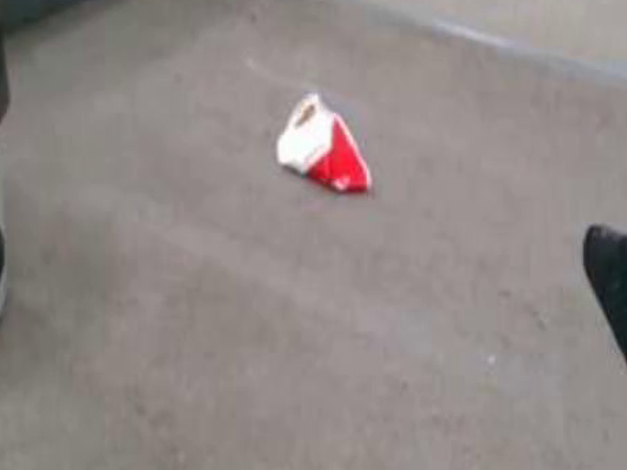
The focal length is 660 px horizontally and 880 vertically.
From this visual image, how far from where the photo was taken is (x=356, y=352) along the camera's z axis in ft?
2.15

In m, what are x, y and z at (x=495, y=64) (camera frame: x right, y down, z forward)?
(0.346, -0.247, 1.326)

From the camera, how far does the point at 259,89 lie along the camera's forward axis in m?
1.10

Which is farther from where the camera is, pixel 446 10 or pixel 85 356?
pixel 446 10

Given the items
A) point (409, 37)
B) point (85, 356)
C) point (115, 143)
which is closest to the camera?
point (85, 356)

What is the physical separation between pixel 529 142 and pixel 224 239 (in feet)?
1.81

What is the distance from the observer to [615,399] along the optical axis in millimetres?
657

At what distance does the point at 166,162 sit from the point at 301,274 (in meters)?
0.25

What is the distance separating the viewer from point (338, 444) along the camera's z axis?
0.56m

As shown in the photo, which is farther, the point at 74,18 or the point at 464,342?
the point at 74,18

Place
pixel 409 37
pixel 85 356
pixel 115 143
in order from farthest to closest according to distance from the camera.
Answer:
pixel 409 37 → pixel 115 143 → pixel 85 356

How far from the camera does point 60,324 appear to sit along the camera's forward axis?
0.62 meters

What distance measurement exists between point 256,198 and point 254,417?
323 millimetres

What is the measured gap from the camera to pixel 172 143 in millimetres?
921

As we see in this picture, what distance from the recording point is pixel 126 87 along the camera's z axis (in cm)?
104.3

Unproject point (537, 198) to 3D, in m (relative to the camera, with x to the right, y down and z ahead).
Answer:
(0.304, -0.038, 0.951)

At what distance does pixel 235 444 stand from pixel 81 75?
67.9 centimetres

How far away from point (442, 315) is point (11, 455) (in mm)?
438

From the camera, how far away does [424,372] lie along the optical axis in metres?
0.65

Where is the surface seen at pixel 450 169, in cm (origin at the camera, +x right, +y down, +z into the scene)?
(19.3, -7.1, 98.2)

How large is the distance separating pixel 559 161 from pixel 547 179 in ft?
0.22

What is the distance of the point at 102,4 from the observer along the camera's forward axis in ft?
4.26

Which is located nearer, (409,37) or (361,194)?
(361,194)
